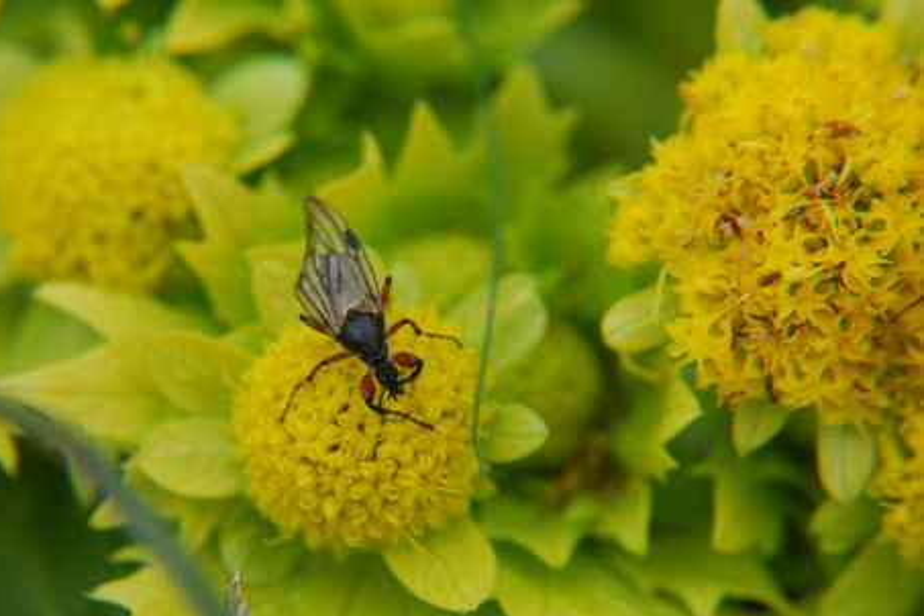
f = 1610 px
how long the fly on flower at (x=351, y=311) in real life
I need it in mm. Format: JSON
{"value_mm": 10}
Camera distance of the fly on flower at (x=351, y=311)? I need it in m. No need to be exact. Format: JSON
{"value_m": 0.07}
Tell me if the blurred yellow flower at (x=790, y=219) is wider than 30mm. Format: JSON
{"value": false}
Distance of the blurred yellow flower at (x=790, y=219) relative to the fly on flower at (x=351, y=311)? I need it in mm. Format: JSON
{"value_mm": 18}
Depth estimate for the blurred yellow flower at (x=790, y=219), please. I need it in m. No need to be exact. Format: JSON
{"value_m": 0.06}
